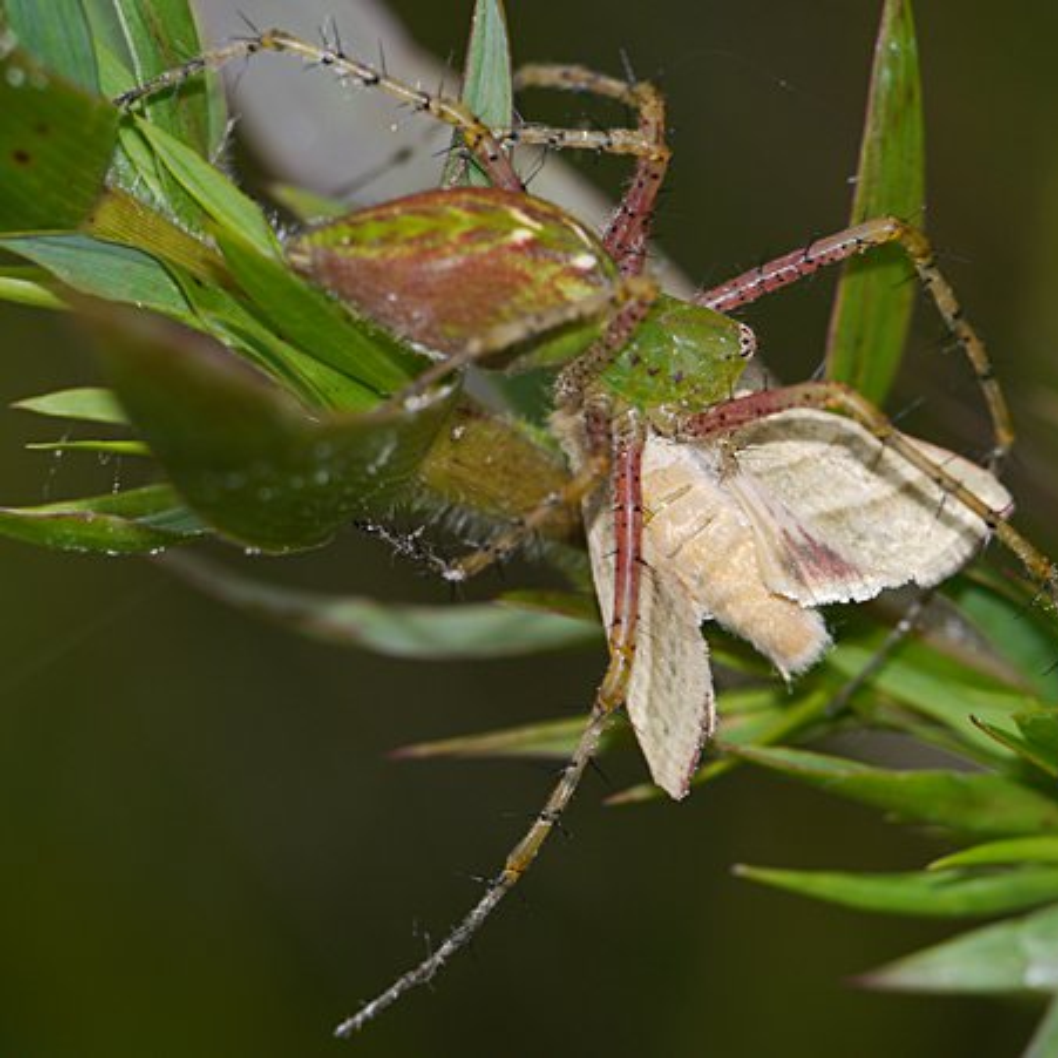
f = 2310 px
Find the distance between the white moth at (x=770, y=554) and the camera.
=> The white moth at (x=770, y=554) sits 0.088 m from the camera.
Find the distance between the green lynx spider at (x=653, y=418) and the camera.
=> The green lynx spider at (x=653, y=418) sits 0.093 m from the camera.
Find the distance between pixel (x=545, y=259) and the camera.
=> Pixel (x=545, y=259) sits 0.088 m from the camera.
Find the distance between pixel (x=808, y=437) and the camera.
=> Pixel (x=808, y=437) sits 0.090 m from the camera.
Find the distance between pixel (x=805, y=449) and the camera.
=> Pixel (x=805, y=449) sits 0.090 m from the camera.
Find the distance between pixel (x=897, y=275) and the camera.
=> Pixel (x=897, y=275) sits 0.091 m from the camera.
